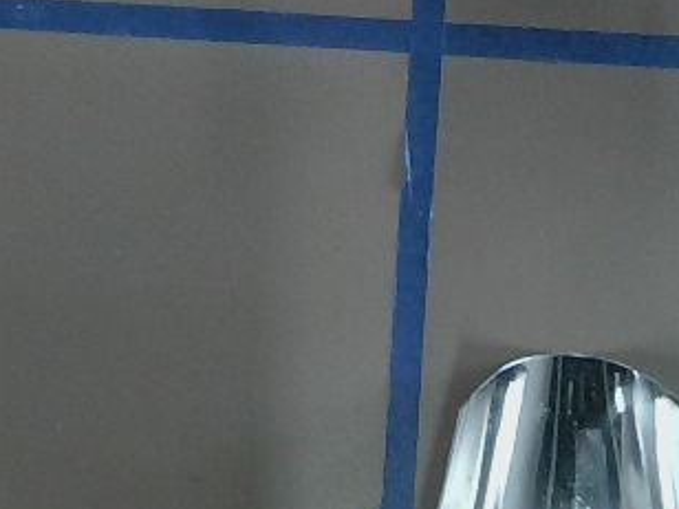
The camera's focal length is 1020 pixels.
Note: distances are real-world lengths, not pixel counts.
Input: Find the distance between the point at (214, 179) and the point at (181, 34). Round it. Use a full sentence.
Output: Between the point at (214, 179) and the point at (181, 34), the distance is 5 cm.
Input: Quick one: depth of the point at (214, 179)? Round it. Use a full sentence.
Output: Judging by eye, the point at (214, 179) is 31 cm from the camera.
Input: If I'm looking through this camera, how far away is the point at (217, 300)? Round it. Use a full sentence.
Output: The camera sees the point at (217, 300) at a depth of 32 cm.
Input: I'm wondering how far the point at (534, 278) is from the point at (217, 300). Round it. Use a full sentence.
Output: Between the point at (217, 300) and the point at (534, 278), the distance is 10 cm.
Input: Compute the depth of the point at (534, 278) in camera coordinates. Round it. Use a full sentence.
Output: The range from the camera to the point at (534, 278) is 31 cm.
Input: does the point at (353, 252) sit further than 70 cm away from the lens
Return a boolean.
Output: False
